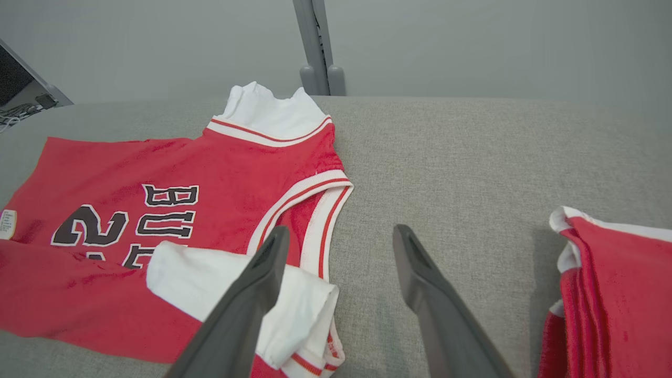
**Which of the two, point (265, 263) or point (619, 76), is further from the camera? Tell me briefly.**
Point (619, 76), by depth.

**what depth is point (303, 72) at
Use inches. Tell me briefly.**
Depth: 26.4 inches.

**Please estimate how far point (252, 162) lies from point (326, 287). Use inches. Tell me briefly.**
Roughly 6.3 inches.

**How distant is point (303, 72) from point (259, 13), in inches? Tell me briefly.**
Approximately 6.2 inches.

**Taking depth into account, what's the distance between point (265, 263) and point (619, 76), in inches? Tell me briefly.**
About 32.0 inches, straight-line.

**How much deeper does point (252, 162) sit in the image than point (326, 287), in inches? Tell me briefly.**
Around 3.8 inches, I think.

